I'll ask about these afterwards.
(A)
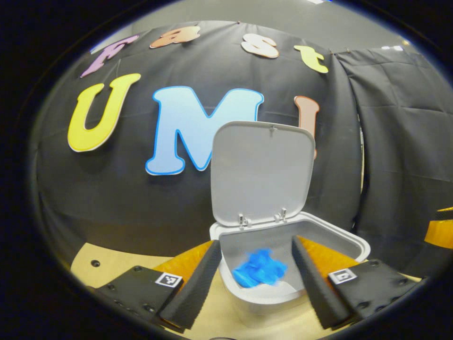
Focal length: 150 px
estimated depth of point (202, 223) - 47.4 cm.
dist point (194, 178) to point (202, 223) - 17.0 cm.
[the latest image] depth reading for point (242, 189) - 27.9 cm.
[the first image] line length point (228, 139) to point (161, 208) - 35.2 cm.
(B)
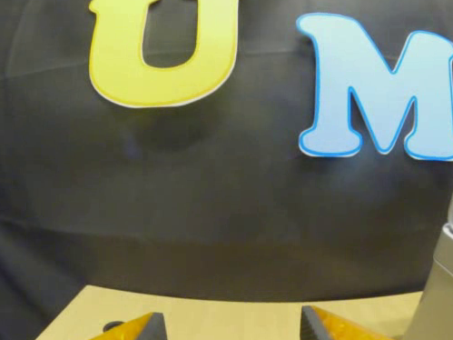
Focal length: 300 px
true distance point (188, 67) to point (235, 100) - 11.5 cm.
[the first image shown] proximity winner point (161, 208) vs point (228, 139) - Point (228, 139).
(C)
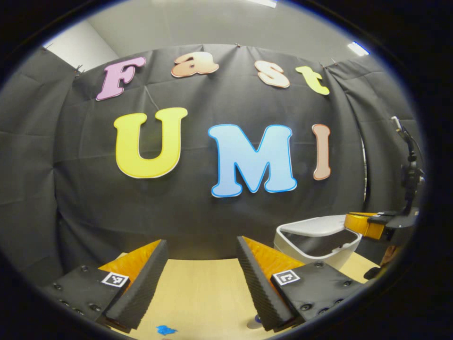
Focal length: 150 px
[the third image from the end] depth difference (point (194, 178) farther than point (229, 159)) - 20.5 cm.
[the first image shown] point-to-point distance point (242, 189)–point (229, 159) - 7.0 cm.
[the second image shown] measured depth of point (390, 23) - 47.1 cm.
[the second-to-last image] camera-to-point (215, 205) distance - 54.9 cm.
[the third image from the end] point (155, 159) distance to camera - 43.5 cm.
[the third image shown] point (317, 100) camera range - 62.9 cm.
